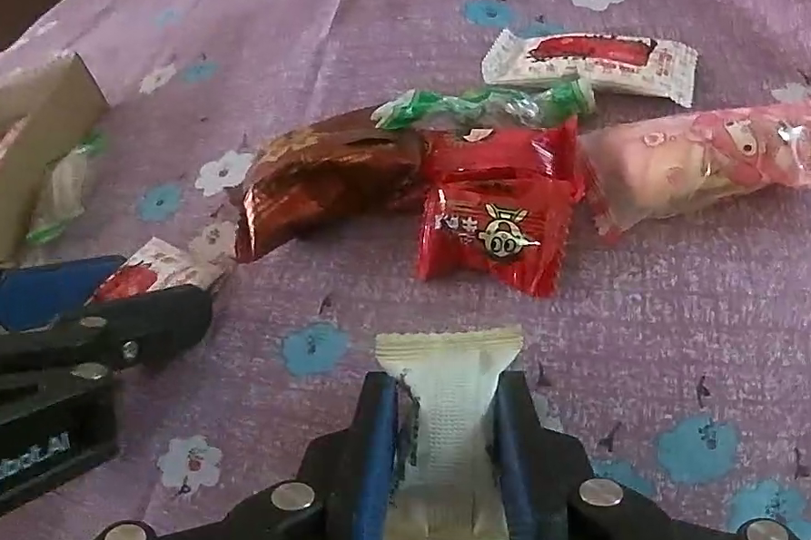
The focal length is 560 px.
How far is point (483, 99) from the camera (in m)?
0.17
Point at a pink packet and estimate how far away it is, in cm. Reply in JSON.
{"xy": [724, 159], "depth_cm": 13.7}
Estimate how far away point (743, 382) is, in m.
0.12
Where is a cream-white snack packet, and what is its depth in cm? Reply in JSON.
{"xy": [451, 428], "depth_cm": 10.7}
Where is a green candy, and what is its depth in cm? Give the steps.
Pixel: (479, 105)
Endpoints: (372, 117), (594, 100)
Size in the image = sqrt((594 - 372)^2 + (117 - 100)^2) = 223 px
Actual size: about 7.2 cm
Distance from the camera = focal length * actual size / size in the image = 560 * 7.2 / 223 = 18.1 cm
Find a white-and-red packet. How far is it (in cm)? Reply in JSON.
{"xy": [592, 64], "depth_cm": 17.9}
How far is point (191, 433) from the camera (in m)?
0.14
